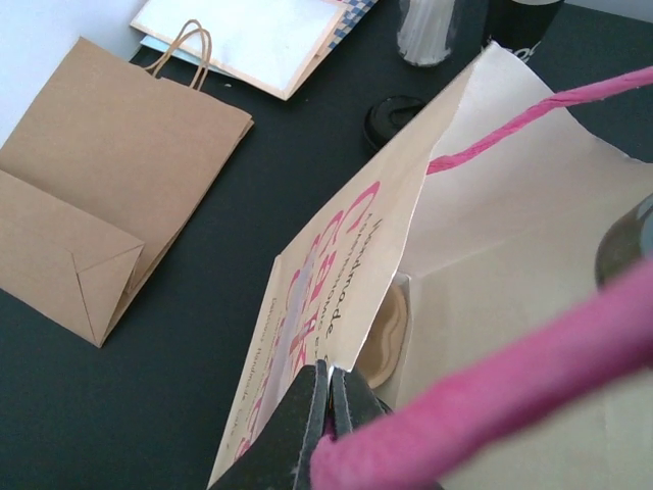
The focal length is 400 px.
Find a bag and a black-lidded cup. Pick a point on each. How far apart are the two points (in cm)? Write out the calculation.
Bag: pixel (116, 152), depth ≈ 46.9 cm
Black-lidded cup: pixel (517, 25), depth ≈ 43.8 cm
Offset across the image ≈ 47.8 cm
Depth offset = 46.9 - 43.8 = 3.1 cm
Straight-line distance = √(offset across the image² + depth offset²) = √(47.8² + 3.1²) = 47.9 cm
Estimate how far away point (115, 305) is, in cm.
39.7
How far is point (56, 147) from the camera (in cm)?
47.4
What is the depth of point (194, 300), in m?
0.412
